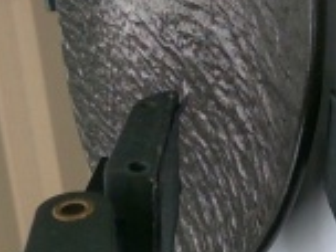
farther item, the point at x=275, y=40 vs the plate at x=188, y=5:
The plate at x=188, y=5
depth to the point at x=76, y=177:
4.1 feet
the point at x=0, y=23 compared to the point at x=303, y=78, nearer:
The point at x=303, y=78
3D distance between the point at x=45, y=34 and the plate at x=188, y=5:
3.8 feet
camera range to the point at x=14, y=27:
4.1 feet
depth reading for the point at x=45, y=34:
4.2 feet
